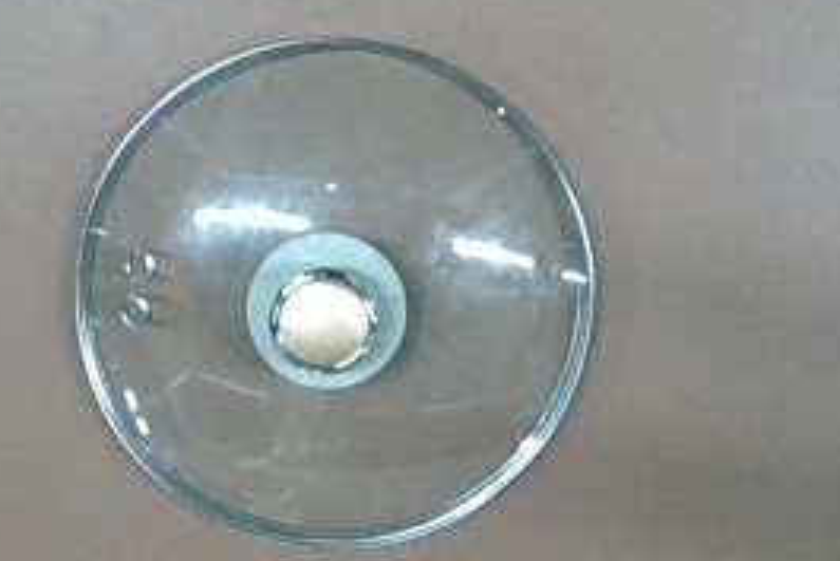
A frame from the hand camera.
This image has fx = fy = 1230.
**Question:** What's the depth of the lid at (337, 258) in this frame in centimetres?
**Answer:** ~53.5 centimeters

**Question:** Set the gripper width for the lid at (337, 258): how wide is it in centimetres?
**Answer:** ~24.2 centimeters

